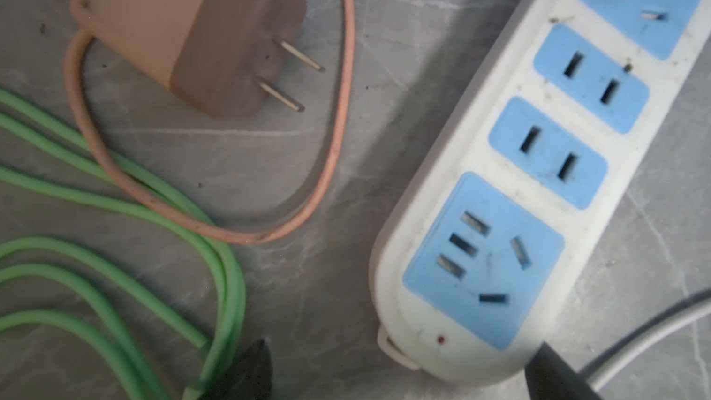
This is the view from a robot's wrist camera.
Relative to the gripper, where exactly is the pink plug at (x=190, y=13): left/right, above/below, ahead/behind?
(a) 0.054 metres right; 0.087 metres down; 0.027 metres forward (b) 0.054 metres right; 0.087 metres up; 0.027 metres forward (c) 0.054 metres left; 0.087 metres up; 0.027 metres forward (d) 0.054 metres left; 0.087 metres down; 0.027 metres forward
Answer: (c)
